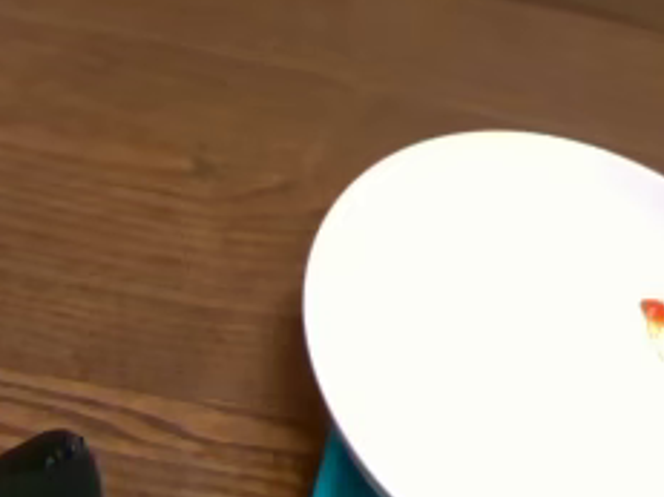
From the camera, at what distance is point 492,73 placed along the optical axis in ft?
1.60

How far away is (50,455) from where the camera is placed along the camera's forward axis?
0.10 m

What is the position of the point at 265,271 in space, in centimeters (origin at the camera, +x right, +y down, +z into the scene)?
(-2.1, 0.8, 34.8)

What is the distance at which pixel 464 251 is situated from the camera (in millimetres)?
334

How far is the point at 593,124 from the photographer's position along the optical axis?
46.7cm

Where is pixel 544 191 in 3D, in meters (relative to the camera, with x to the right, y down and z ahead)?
(0.081, -0.021, 0.348)

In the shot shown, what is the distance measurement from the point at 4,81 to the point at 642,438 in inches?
11.31

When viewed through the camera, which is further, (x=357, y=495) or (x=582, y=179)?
(x=582, y=179)

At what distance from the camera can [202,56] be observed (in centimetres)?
45.2

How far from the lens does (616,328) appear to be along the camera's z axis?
1.076ft

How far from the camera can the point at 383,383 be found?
0.943 ft

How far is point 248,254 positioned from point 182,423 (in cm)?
7.8

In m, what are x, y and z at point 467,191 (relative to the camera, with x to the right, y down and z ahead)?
(0.049, -0.021, 0.338)

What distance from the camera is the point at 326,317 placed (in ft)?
0.93

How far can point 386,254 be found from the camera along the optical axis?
31.4 centimetres

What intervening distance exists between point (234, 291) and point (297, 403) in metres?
0.05

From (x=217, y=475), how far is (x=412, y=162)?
11.8cm

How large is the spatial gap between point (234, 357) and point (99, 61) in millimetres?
180

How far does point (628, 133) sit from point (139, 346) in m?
0.27
